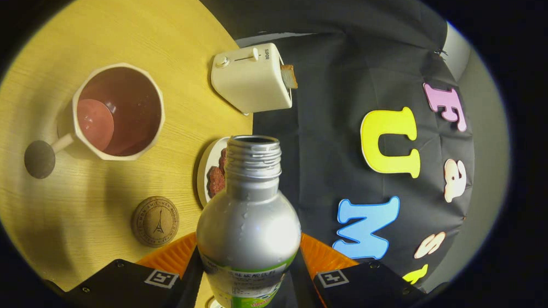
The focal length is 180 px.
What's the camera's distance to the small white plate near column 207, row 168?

It's 35.5 centimeters away.

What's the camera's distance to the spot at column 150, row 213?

It's 20.6 centimeters away.

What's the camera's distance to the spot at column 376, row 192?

It's 61.7 centimeters away.

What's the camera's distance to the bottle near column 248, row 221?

It's 8.4 centimeters away.

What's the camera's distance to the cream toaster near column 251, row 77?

It's 36.9 centimeters away.

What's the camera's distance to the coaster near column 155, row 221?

It's 21.0 centimeters away.

